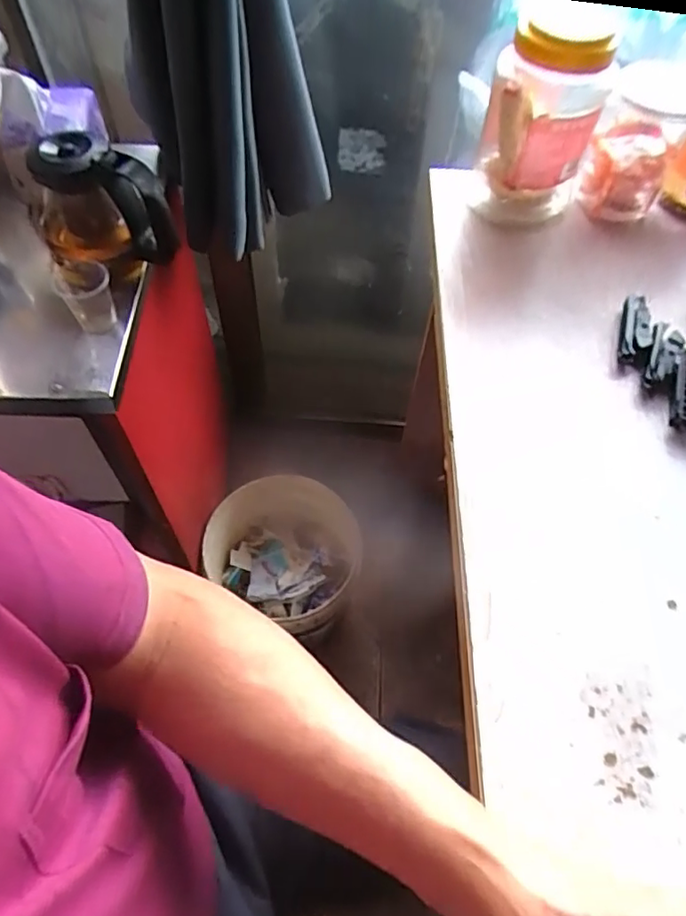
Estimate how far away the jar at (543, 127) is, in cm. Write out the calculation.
Edge pixels: (572, 3), (525, 225)
Physical size ≈ 20.8 cm
Size in pixels = √((572 - 525)² + (225 - 3)²) = 227 px
Focal length ≈ 580 px
Depth = focal length · physical size / size in pixels = 580 · 20.8 / 227 = 53.1 cm
